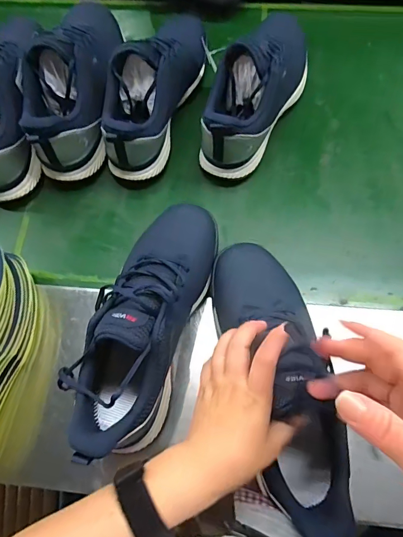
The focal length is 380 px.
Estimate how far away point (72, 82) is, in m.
0.523
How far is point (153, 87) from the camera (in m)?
0.521
